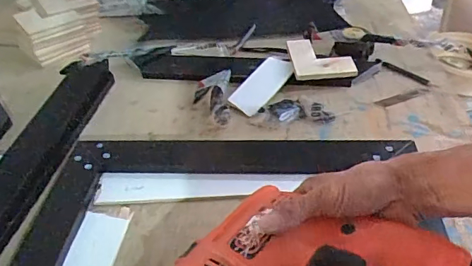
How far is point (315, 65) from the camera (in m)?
0.714
